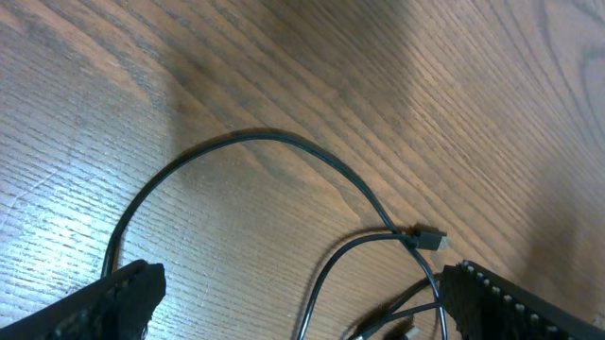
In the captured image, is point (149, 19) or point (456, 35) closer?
point (149, 19)

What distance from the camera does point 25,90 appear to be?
14.7 centimetres

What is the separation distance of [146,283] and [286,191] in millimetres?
122

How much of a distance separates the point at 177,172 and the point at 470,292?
0.513 ft

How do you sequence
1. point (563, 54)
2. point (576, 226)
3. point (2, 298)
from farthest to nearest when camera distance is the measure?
point (576, 226), point (563, 54), point (2, 298)

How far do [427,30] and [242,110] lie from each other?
0.486ft

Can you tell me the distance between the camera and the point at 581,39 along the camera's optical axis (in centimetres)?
28.5

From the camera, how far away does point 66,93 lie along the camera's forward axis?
6.04 inches

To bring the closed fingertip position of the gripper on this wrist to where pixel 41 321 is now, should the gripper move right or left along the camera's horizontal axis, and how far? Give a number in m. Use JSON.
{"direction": "left", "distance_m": 0.050}

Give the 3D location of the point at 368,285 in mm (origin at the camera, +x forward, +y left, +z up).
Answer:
(245, -50, -92)

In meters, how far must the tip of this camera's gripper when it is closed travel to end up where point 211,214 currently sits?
0.111

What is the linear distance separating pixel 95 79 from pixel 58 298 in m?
0.122

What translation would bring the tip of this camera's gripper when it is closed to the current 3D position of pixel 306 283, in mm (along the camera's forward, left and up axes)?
(129, -2, -49)

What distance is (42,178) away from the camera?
0.511 ft

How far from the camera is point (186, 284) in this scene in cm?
19.3

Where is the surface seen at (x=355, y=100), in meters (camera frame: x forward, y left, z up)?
(0.212, -0.035, 0.048)

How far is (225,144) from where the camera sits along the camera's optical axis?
0.185 meters

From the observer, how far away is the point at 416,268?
0.856ft

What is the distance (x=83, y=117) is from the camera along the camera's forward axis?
0.158 meters

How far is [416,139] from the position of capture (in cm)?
23.6

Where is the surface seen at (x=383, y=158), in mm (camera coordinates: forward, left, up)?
(229, -58, 9)

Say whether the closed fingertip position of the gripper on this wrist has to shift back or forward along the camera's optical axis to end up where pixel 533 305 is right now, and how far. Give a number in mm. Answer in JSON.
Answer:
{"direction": "back", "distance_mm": 30}

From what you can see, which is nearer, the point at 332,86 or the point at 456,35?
the point at 332,86

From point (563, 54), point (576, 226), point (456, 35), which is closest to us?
point (456, 35)

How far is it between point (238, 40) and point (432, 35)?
142 mm

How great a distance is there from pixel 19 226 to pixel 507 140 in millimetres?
353

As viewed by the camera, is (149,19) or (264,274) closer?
(149,19)
